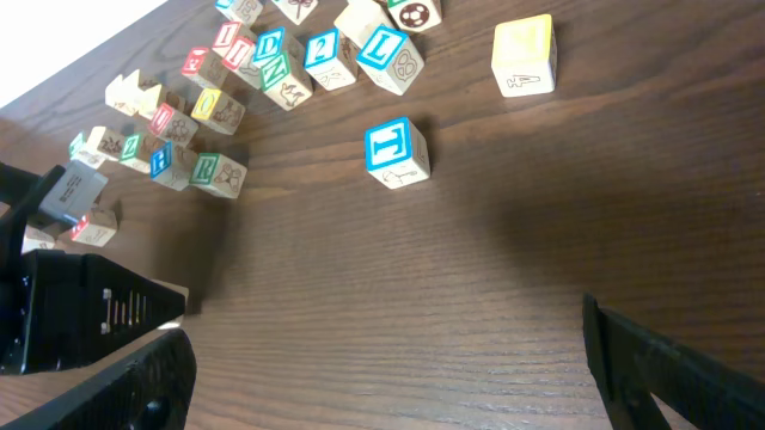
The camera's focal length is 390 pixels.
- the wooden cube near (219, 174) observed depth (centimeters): 31.5
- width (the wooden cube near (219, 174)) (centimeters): 3.9
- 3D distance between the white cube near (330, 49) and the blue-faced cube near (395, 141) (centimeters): 10.7
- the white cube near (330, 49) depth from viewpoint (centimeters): 28.8
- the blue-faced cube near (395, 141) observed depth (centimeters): 23.2
